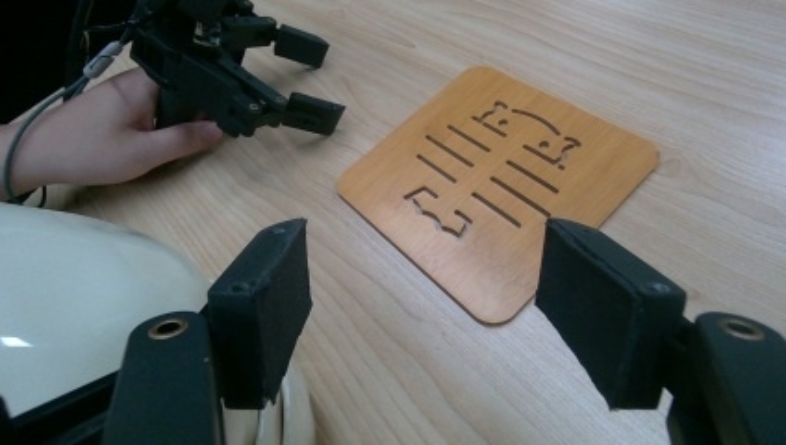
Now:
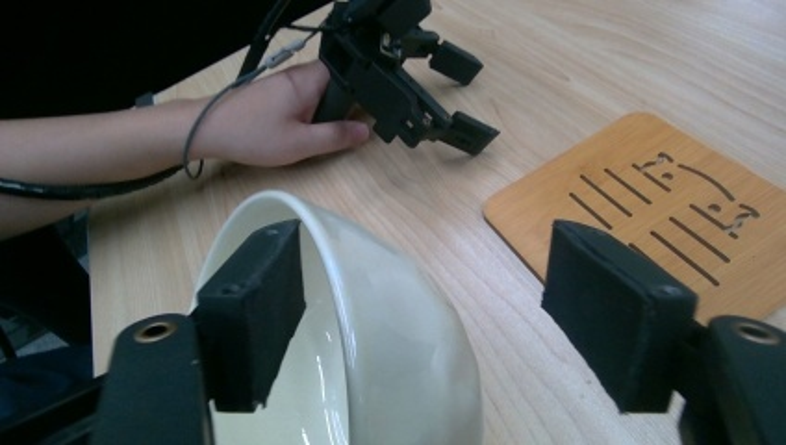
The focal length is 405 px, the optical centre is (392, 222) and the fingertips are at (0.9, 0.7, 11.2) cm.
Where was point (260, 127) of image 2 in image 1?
[90, 142]
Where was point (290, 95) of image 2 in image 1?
[117, 103]
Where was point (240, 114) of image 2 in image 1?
[64, 131]
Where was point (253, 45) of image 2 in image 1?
[70, 56]
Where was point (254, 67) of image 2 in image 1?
[76, 80]
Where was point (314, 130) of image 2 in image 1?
[155, 137]
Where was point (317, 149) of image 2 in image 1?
[163, 155]
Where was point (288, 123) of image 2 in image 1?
[122, 133]
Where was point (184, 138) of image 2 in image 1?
[2, 167]
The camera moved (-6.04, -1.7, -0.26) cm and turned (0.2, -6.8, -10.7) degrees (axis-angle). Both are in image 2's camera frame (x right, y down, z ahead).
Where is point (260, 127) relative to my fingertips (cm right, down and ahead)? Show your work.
Match in image 1: (90, 142)
Lens distortion: small
Without the rotation = (90, 142) rotated by (-0.2, 6.8, 10.7) degrees = (177, 103)
Disparity in x = 177 - 260 = -83 px
Pixels from centre = 177 - 392 = -215 px
Depth = (focal length × move right - pixels from centre × move ahead) / disparity = (405 × (-6.04) - (-215) × (-0.26)) / (-83) = (-2446.2 - 55.9) / (-83) = -2502.1 / (-83) = 30.1 cm
Right of the camera = (x - centre x) × depth / focal length = (260 - 392) × 30.1 / 405 = -9.8 cm
Down from the camera = (y - centre y) × depth / focal length = (127 - 222) × 30.1 / 405 = -7.1 cm
From the fingertips = (right, down, depth) - fingertips = (-9.8, -7.1, 30.1) - (0.9, 0.7, 11.2) = (-10.7, -7.8, 18.9) cm
Between the fingers? no
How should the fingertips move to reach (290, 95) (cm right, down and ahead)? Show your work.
Match in image 1: (117, 103)
Lens distortion: small
Without the rotation = (117, 103) rotated by (-0.2, 6.8, 10.7) degrees = (206, 71)
Disparity in x = 206 - 290 = -84 px
Pixels from centre = 206 - 392 = -186 px
Depth = (focal length × move right - pixels from centre × move ahead) / disparity = (405 × (-6.04) - (-186) × (-0.26)) / (-84) = (-2446.2 - 48.36) / (-84) = -2494.56 / (-84) = 29.7 cm
Right of the camera = (x - centre x) × depth / focal length = (290 - 392) × 29.7 / 405 = -7.5 cm
Down from the camera = (y - centre y) × depth / focal length = (95 - 222) × 29.7 / 405 = -9.3 cm
From the fingertips = (right, down, depth) - fingertips = (-7.5, -9.3, 29.7) - (0.9, 0.7, 11.2) = (-8.4, -10.0, 18.5) cm
Between the fingers? no
